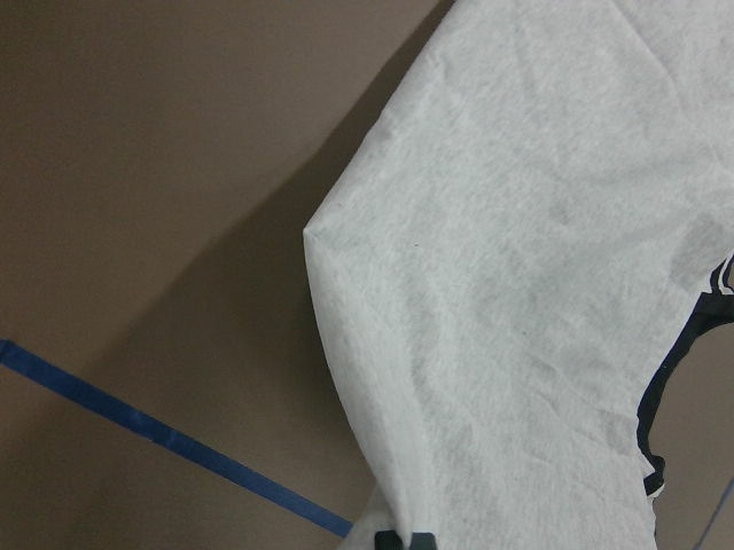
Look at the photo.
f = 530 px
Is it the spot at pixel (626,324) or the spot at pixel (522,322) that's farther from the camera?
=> The spot at pixel (626,324)
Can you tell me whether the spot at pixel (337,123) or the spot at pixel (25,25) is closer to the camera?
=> The spot at pixel (25,25)
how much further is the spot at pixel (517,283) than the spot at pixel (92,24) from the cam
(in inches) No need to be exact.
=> 3 in
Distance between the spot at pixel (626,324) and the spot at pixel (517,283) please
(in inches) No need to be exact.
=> 4 in
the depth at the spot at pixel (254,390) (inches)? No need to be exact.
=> 11 in
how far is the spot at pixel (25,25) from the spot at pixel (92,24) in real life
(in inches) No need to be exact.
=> 1 in
